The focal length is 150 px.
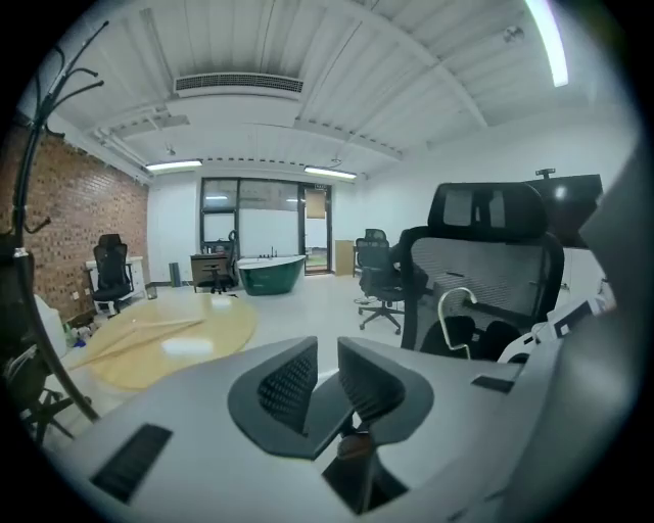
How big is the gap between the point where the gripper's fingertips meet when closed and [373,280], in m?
2.02

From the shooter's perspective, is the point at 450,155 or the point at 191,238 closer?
the point at 450,155

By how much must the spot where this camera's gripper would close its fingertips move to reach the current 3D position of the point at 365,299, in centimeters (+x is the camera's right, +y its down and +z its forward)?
(78.8, 84.2, 300.2)

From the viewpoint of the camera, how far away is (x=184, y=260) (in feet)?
12.49

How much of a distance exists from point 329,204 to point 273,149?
284.4cm

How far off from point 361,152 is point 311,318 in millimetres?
4337

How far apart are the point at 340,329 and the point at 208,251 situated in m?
4.13

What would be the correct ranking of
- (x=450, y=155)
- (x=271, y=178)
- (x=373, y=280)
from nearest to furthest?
(x=373, y=280) < (x=450, y=155) < (x=271, y=178)

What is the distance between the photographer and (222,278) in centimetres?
251.7

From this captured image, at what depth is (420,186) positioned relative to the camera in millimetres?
3411

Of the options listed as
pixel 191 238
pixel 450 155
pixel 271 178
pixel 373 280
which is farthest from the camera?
pixel 271 178

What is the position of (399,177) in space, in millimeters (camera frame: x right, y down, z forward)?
(2089, -2316, 3987)

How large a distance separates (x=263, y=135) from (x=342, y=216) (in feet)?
12.06

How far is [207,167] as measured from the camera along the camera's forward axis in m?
3.72

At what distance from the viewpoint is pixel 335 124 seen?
2686 mm

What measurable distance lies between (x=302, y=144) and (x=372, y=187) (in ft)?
9.17

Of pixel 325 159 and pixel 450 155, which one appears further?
pixel 325 159

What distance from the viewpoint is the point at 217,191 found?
4259 mm

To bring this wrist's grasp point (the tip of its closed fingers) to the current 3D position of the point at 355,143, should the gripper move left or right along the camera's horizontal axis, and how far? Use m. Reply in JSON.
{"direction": "right", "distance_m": 0.640}

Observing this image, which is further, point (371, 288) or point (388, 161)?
point (388, 161)

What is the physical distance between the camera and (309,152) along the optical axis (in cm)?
389.6

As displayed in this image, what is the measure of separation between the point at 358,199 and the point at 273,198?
3148 millimetres

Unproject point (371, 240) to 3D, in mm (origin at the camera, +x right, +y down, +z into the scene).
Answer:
(701, -258, 2388)

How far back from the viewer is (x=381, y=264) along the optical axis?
2208 millimetres

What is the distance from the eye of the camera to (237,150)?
11.184ft

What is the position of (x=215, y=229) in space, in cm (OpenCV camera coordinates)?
(-364.9, -90.0, 439.7)

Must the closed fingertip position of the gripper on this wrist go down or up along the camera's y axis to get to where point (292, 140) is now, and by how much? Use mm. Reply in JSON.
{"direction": "up", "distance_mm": 2926}
